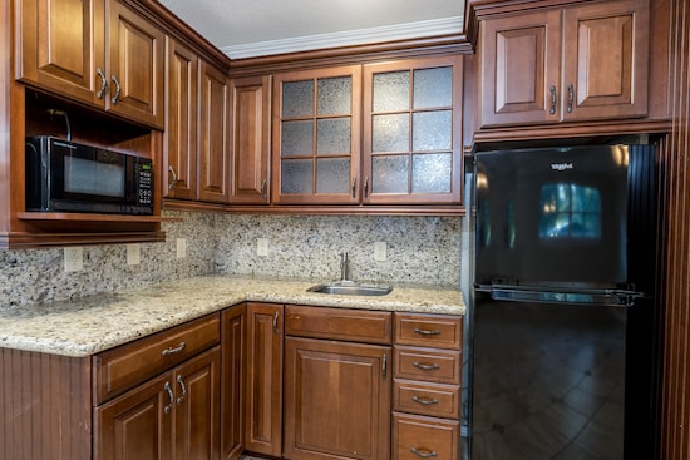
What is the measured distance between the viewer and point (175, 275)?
245cm

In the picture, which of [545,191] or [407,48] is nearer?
[545,191]

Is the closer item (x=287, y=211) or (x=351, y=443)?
(x=351, y=443)

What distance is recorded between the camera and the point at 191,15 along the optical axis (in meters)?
2.25

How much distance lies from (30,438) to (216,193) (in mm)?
1453

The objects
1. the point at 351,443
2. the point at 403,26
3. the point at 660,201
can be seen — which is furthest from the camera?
the point at 403,26

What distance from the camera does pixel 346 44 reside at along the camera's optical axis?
2.44m

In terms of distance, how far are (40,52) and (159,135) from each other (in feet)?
2.03

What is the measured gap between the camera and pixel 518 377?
1624 millimetres

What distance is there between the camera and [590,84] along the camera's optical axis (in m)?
1.60

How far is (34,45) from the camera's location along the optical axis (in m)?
1.28

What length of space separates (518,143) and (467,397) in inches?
63.0

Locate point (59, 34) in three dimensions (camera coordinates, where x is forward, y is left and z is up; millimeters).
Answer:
(1356, 1017, 697)

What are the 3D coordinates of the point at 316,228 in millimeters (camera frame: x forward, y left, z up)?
(2647, 199, 8)

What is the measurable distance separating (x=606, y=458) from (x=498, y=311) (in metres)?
0.73

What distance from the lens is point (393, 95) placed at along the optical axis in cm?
219

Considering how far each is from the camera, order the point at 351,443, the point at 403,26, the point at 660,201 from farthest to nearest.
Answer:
the point at 403,26 > the point at 351,443 > the point at 660,201

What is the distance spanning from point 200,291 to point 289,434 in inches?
36.0

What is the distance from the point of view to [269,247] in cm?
275

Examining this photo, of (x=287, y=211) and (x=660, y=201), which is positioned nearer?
(x=660, y=201)

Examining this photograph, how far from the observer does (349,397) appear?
1909mm

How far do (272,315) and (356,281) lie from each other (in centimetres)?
70

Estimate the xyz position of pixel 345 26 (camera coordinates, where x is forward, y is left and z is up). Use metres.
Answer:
(2.35, 0.00, 1.26)
